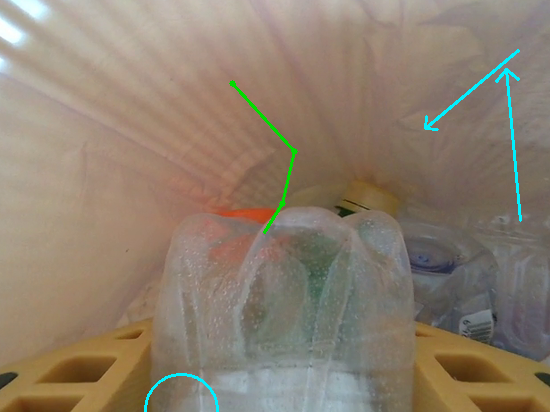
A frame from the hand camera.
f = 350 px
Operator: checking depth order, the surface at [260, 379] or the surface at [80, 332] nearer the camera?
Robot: surface at [260, 379]
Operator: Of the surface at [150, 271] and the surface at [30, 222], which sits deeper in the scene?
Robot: surface at [150, 271]
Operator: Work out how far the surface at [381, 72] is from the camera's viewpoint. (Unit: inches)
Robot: 3.5
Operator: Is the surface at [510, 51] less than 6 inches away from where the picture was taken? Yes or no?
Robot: yes
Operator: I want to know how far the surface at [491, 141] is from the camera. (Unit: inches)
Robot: 4.4
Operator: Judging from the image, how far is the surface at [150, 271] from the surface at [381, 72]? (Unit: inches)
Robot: 3.4
